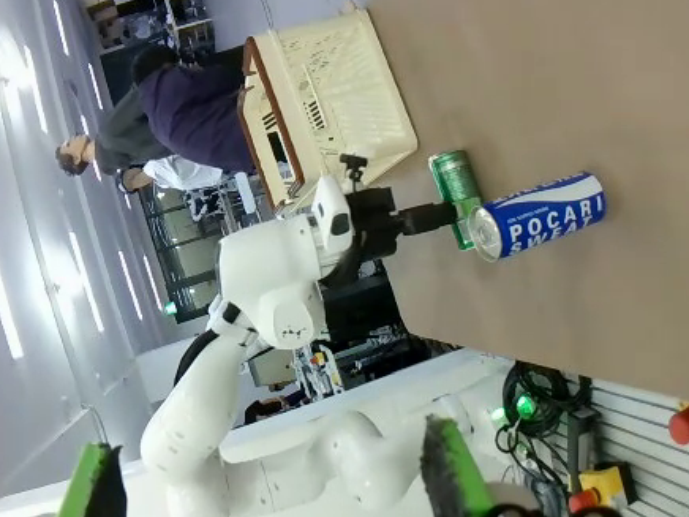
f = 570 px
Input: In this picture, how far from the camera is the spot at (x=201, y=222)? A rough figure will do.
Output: About 5.9 m.
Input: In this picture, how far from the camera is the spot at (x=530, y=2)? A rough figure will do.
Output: About 0.5 m.
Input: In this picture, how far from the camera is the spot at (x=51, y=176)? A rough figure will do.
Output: About 4.4 m.
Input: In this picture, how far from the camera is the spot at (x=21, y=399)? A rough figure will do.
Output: About 2.8 m.
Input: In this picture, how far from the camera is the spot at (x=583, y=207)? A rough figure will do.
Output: About 0.5 m.
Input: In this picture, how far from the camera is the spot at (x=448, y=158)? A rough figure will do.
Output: About 0.7 m.
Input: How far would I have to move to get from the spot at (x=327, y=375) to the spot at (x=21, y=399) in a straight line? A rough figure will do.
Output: About 1.8 m.
